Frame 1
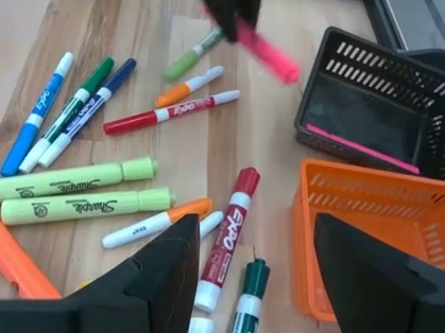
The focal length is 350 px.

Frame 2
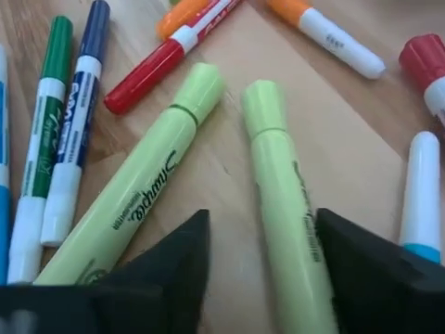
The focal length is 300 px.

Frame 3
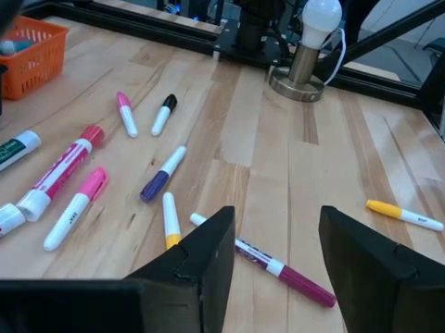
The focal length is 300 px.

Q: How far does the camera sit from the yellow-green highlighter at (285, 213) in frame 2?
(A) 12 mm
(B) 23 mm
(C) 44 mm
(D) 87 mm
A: D
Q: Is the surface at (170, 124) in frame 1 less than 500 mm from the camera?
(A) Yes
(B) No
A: A
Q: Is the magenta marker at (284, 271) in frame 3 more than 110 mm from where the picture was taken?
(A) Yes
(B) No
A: A
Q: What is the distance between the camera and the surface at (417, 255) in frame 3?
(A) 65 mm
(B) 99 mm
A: A
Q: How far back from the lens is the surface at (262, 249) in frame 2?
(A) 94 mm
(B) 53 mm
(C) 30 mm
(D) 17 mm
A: A
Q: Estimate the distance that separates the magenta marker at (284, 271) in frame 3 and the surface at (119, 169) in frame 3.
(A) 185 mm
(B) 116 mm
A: A
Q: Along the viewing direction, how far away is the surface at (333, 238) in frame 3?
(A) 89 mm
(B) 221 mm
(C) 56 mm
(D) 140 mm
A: A
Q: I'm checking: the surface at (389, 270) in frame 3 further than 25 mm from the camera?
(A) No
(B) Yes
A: B
